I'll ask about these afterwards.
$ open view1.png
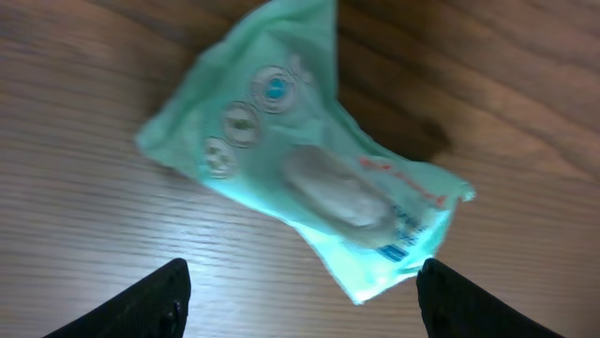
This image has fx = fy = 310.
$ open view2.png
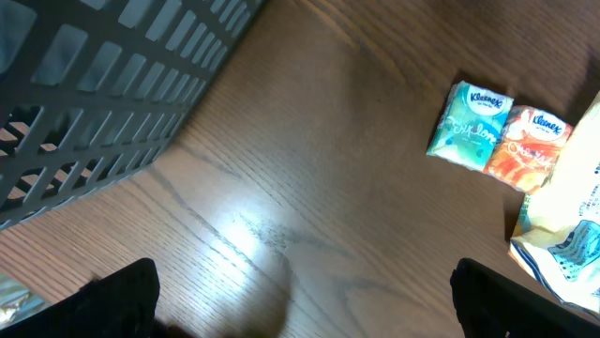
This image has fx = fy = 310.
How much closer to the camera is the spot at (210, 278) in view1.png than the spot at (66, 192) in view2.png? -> 48 mm.
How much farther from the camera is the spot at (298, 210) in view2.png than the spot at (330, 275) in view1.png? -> 176 mm.
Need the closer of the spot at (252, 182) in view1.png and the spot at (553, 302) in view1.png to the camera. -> The spot at (252, 182) in view1.png.
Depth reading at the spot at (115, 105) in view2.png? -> 181 mm.
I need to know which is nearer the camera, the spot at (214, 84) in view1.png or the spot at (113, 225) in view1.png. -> The spot at (214, 84) in view1.png.
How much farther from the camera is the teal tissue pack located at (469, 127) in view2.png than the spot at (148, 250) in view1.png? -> 153 mm.
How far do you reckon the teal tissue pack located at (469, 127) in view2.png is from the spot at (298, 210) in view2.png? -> 187 mm.
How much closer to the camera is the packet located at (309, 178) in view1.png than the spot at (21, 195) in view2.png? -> 59 mm.
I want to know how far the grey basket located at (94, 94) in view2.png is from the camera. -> 156 mm.
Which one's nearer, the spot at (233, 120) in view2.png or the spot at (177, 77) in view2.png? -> The spot at (177, 77) in view2.png.
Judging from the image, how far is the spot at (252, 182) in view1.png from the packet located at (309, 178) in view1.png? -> 19 mm.
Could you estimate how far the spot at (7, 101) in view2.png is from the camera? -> 114 mm.
